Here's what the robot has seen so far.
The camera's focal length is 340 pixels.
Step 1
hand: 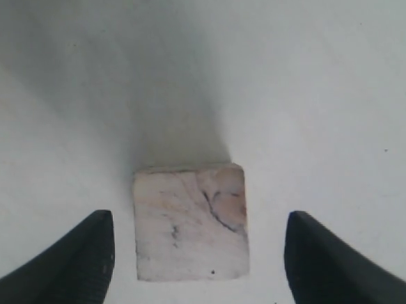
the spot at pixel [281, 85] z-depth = 0.16 m
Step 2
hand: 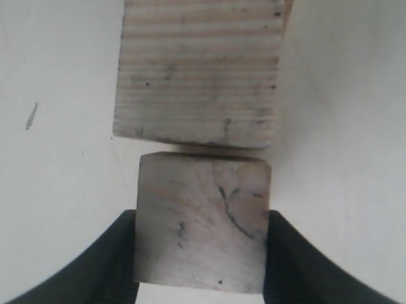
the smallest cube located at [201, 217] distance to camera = 0.10 m
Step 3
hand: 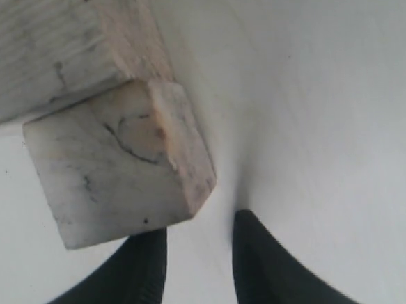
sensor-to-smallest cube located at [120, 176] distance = 0.09 m
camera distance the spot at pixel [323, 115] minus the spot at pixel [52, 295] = -0.03 m
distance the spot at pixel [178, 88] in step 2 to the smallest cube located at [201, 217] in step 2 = 0.04 m
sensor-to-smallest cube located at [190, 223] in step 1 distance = 0.12 m
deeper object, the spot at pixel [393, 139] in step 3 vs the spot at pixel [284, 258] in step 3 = the spot at pixel [393, 139] in step 3
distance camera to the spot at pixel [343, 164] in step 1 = 0.16 m
